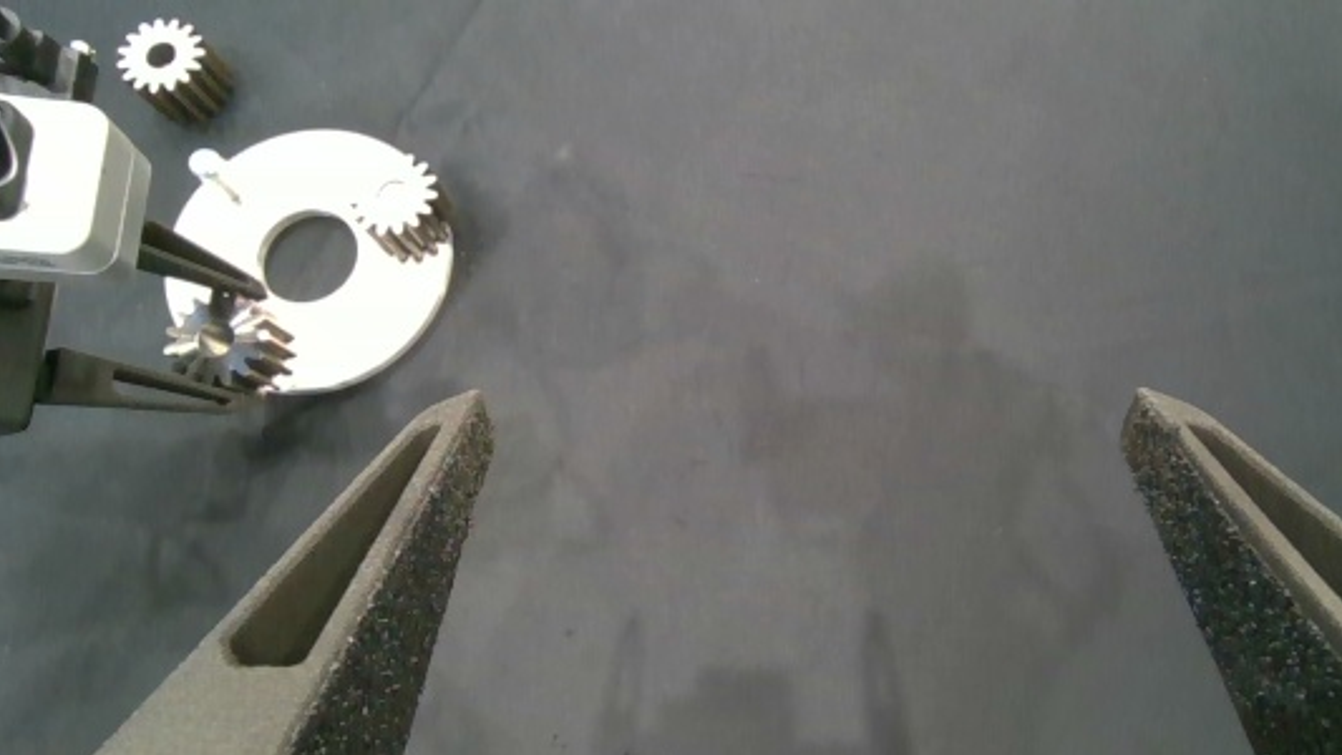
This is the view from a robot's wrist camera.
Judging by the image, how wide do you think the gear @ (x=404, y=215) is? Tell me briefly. The width across the gear @ (x=404, y=215) works out to 39mm.
